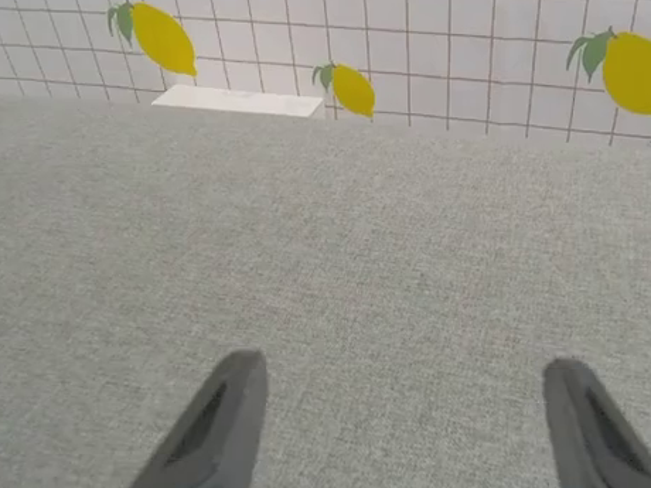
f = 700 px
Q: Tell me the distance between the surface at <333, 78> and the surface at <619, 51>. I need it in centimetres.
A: 33 centimetres
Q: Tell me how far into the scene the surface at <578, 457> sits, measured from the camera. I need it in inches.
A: 3 inches
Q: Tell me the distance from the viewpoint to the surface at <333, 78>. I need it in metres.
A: 0.87 metres
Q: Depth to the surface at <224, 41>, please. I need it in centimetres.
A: 90 centimetres
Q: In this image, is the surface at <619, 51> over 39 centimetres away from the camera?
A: yes
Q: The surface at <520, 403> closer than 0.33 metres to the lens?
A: yes
